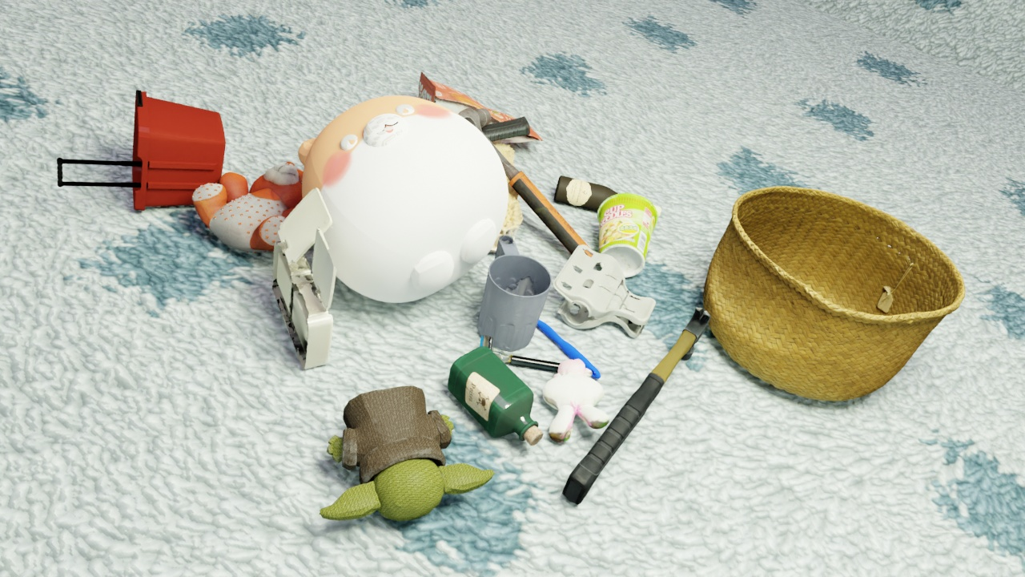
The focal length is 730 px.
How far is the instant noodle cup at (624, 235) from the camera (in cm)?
115.7
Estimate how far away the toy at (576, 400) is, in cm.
91.4
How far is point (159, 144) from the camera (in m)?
0.96
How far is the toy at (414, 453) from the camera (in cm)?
78.5
